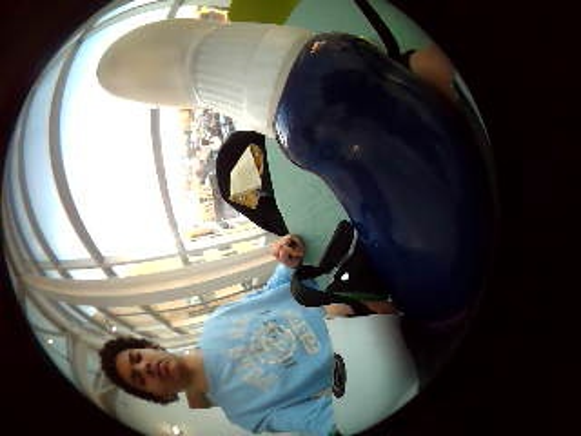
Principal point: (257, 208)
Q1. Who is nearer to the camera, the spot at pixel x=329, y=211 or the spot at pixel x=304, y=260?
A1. The spot at pixel x=329, y=211

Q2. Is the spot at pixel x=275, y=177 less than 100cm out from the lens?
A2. Yes

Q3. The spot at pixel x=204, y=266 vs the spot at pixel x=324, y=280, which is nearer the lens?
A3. The spot at pixel x=324, y=280

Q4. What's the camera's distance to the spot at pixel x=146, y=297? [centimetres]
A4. 103.2cm

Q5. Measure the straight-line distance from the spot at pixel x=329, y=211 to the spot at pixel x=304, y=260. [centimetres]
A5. 18.0cm

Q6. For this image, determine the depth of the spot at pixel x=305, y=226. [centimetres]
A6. 35.7cm

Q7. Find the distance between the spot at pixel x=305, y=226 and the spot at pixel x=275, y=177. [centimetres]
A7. 18.1cm

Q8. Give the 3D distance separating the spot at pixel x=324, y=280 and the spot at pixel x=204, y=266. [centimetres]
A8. 141.2cm

